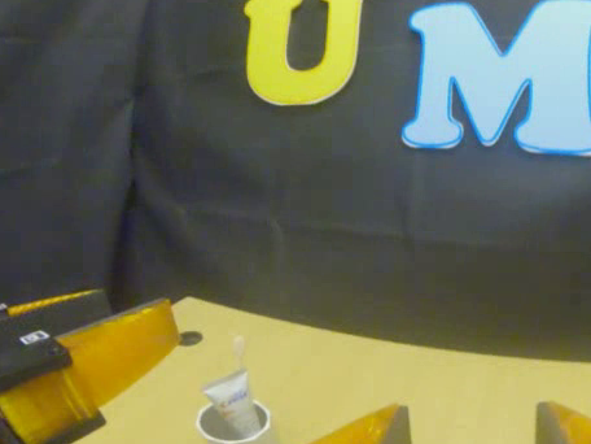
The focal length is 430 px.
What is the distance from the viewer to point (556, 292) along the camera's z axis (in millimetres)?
552

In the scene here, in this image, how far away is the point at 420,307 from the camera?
28.10 inches

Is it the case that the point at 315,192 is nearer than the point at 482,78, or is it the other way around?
the point at 482,78

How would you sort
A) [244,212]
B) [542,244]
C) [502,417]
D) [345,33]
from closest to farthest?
1. [502,417]
2. [542,244]
3. [345,33]
4. [244,212]

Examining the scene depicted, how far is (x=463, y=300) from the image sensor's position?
25.92 inches

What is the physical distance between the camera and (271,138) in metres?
0.868

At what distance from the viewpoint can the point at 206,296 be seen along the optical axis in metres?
1.094

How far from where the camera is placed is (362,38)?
0.707 metres

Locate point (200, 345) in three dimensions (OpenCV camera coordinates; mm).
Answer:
(-190, 241, 718)

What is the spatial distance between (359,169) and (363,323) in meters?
0.341

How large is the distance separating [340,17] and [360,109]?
22.8 centimetres

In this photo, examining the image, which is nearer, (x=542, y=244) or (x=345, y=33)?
(x=542, y=244)

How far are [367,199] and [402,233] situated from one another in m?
0.095

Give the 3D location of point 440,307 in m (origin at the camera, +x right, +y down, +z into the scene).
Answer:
(0.250, 0.173, 0.690)

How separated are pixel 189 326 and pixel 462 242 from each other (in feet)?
1.824

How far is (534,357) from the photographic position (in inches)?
23.33

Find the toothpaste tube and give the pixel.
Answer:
(230, 397)

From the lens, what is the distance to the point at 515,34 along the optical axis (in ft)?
1.741
